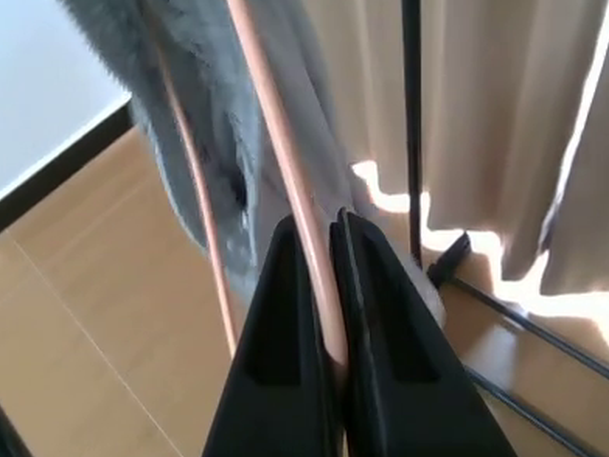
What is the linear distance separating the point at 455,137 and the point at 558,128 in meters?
0.198

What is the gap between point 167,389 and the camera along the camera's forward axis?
1182mm

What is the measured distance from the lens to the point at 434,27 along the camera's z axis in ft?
2.730

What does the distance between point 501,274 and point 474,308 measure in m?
0.098

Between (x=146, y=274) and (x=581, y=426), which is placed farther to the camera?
(x=146, y=274)

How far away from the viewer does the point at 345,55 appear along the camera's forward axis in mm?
1010

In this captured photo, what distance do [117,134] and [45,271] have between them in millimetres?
554

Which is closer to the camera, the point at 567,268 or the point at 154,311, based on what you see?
the point at 567,268

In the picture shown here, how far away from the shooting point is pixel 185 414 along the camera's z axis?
1135 mm

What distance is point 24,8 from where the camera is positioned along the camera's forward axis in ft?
4.616

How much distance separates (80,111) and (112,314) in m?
0.760

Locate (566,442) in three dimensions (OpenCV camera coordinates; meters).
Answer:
(0.472, 0.387, 0.914)

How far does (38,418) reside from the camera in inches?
48.24

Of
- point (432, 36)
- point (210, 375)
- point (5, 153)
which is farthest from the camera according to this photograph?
point (5, 153)

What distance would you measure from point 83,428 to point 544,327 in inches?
41.99

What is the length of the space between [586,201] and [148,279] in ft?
3.447

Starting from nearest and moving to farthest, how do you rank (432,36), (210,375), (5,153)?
(432,36) → (210,375) → (5,153)

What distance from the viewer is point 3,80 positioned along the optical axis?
1460mm

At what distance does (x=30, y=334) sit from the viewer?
1.375 metres

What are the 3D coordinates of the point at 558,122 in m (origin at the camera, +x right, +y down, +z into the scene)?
(0.381, -0.160, 0.782)

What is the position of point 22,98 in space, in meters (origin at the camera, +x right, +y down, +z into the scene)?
(-0.860, -0.395, 1.527)

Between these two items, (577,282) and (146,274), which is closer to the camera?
(577,282)

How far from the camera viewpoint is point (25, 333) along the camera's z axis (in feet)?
4.538
